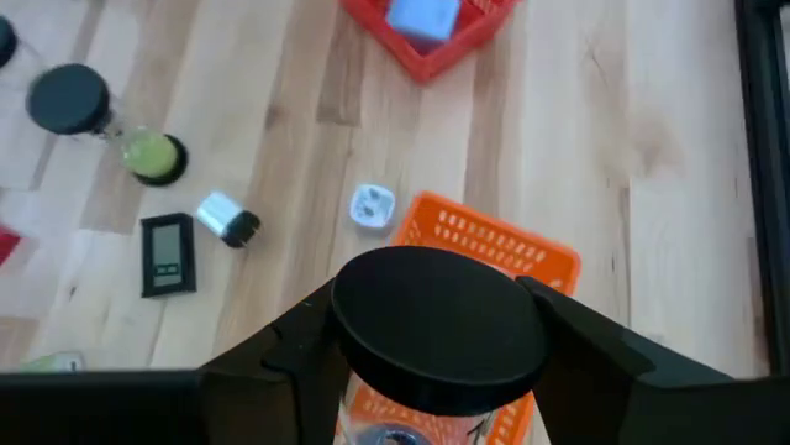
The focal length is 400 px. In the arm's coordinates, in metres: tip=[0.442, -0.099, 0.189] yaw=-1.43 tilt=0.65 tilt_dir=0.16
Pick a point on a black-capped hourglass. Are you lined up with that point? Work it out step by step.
Black-capped hourglass: pixel (438, 324)
Spot straight below the gripper: (434, 294)
Offset right in the image ≈ -0.002 m
Offset up in the image ≈ -0.010 m
Image right, in the arm's axes = (cos(yaw), sin(yaw)) = (cos(-1.43), sin(-1.43)) = (0.140, -0.990)
Image up, in the arm's axes = (-sin(yaw), cos(yaw)) = (0.990, 0.140)
Move = offset right × image right + offset up × image up = -0.002 × (0.140, -0.990) + (-0.010) × (0.990, 0.140) = (-0.010, 0.001) m
Goal = tip + move = (0.442, -0.099) + (-0.010, 0.001) = (0.432, -0.098) m
Length of the move = √((-0.010)² + 0.001²) = 0.010 m
Lined up (within 0.02 m)? 0.010 < 0.02, so yes
